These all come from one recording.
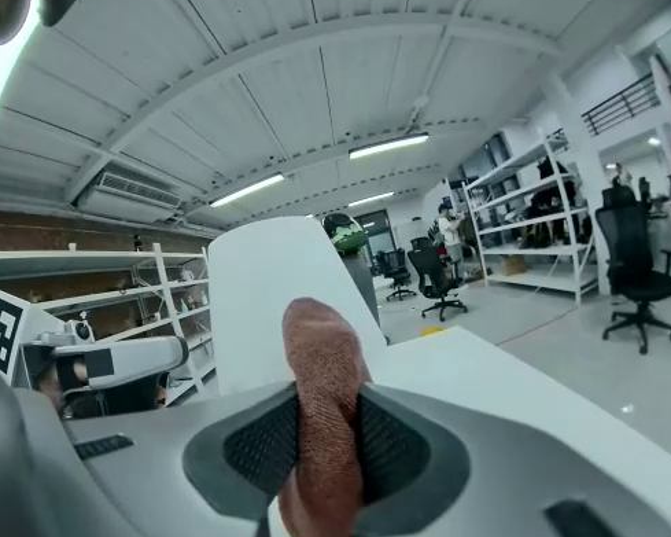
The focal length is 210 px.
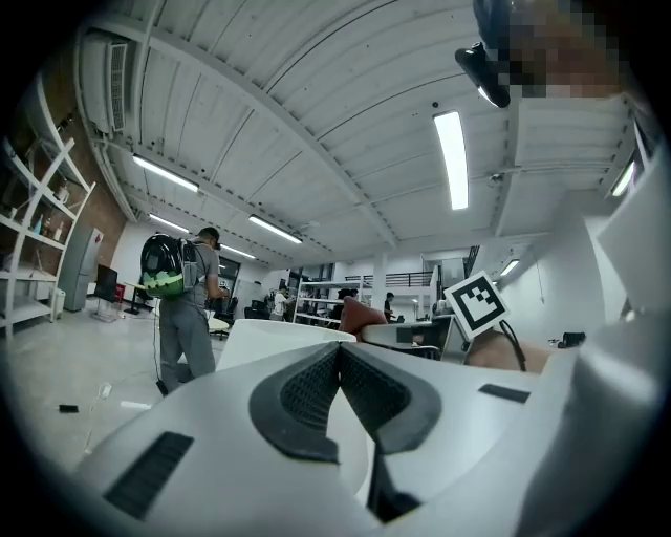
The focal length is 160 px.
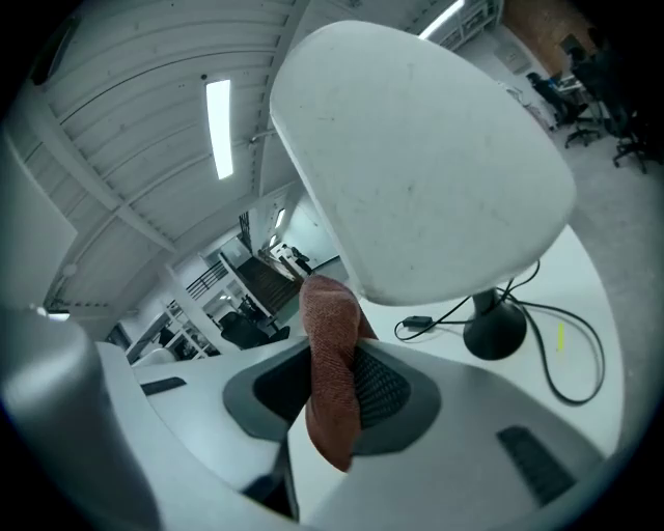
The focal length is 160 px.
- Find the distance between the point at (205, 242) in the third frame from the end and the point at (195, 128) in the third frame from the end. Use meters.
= 2.97
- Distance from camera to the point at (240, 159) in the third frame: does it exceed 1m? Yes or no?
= yes
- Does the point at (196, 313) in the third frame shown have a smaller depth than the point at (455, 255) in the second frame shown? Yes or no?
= yes
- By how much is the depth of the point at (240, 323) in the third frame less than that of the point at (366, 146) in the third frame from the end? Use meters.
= 0.70
